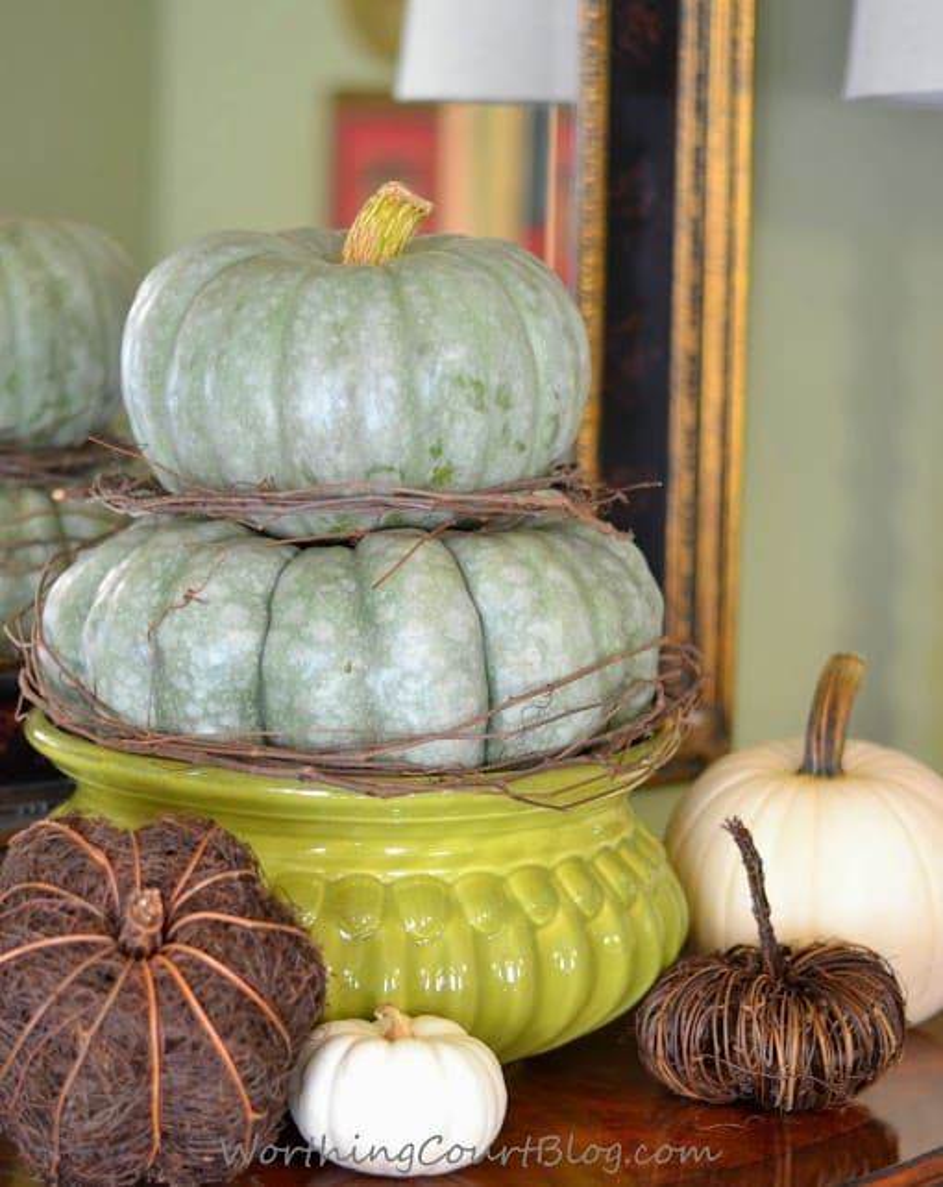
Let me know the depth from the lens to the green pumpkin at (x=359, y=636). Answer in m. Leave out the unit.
1.399
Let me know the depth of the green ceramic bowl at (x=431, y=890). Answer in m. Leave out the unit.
1.425
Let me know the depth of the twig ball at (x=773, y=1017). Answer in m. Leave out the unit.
1.421
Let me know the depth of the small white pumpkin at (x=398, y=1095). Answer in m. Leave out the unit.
1.328
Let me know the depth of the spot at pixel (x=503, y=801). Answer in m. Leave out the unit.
1.416
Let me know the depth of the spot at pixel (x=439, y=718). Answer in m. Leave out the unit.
1.396
